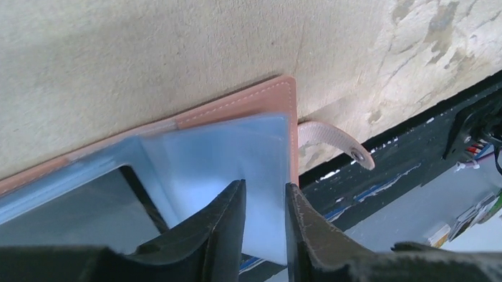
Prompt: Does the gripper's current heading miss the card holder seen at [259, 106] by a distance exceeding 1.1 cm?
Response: Yes.

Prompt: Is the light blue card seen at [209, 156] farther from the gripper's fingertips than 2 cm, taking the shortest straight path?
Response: Yes.

